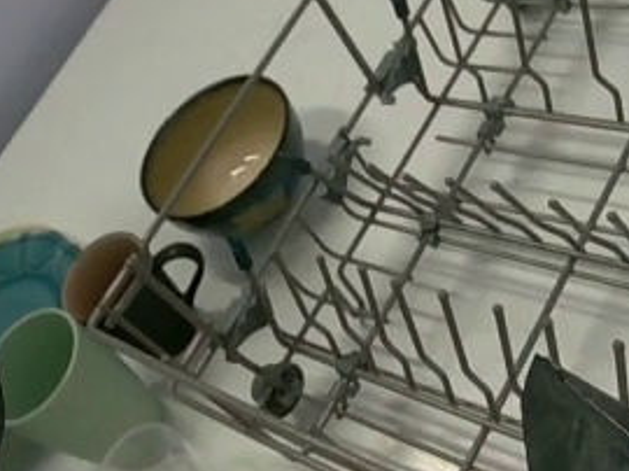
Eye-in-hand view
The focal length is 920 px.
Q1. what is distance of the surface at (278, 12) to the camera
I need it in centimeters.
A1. 80.1 cm

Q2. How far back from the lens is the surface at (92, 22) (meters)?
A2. 1.007 m

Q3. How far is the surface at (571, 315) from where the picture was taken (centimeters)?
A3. 50.4 cm

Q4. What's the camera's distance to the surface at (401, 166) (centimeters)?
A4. 60.3 cm

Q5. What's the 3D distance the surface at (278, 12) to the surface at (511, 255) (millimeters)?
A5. 363 mm

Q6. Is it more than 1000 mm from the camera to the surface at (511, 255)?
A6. No

